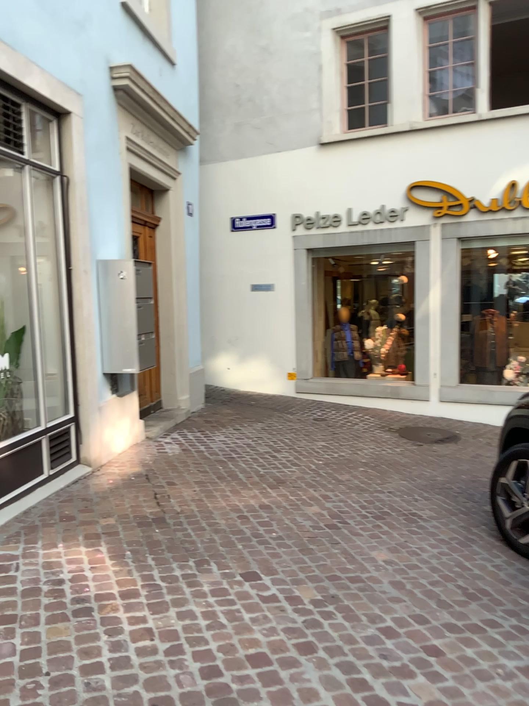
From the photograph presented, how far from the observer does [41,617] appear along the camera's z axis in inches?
96.6

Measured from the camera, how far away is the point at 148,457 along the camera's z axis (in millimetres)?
4898

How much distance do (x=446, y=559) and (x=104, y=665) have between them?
2059 mm

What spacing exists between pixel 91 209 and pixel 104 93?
3.52ft

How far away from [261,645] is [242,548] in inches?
35.5

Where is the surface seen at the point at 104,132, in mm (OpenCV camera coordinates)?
(-1350, -1832, 4902)

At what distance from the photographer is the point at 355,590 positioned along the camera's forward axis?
9.61 feet

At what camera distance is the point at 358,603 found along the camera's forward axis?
2.80 m

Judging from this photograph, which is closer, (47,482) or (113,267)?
(47,482)

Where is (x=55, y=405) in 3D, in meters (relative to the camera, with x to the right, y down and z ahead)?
(-1.62, 0.42, 4.50)

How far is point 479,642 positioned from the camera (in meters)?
2.57

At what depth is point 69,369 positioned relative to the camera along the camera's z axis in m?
4.41

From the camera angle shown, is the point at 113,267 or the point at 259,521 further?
the point at 113,267

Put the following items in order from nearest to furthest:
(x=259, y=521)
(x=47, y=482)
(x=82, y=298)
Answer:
(x=259, y=521) < (x=47, y=482) < (x=82, y=298)

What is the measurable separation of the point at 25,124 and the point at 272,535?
10.2ft

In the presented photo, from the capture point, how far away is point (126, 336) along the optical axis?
190 inches

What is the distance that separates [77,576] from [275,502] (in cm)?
161

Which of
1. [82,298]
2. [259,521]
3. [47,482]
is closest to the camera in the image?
[259,521]

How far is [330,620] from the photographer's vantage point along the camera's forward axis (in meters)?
2.62

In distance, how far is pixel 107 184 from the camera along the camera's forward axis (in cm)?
495

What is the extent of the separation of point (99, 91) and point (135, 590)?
3920 mm

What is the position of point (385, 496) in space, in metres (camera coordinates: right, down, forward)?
(0.91, 1.10, 4.40)
